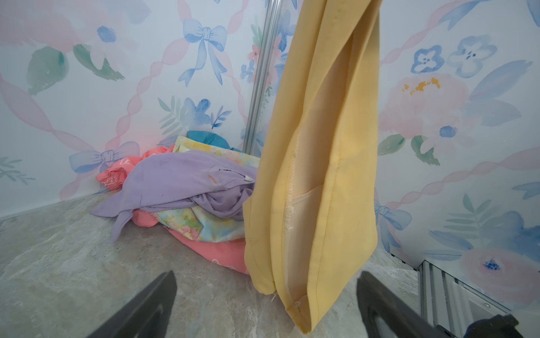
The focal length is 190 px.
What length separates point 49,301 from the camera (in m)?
0.276

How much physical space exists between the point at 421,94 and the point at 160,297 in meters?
0.635

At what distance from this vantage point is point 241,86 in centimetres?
71.7

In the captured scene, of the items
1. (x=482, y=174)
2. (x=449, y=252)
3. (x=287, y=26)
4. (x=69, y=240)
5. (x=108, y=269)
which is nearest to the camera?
(x=108, y=269)

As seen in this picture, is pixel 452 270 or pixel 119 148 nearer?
pixel 119 148

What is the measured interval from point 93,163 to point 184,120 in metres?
0.250

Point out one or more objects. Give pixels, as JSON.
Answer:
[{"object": "cloth", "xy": [321, 175]}]

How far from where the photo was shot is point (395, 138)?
20.90 inches

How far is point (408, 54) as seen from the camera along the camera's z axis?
0.476 metres

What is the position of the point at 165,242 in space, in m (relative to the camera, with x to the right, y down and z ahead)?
(-0.213, 0.137, 0.400)

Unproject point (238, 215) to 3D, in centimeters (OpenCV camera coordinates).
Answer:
(-6.4, 9.0, 43.5)

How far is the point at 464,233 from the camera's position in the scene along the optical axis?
1.599ft

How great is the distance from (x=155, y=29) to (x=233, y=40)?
0.791ft

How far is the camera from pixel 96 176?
0.476m

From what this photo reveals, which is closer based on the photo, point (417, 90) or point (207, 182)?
point (207, 182)

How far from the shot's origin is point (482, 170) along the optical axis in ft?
1.446

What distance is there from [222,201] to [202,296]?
0.522ft

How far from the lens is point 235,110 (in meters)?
0.745
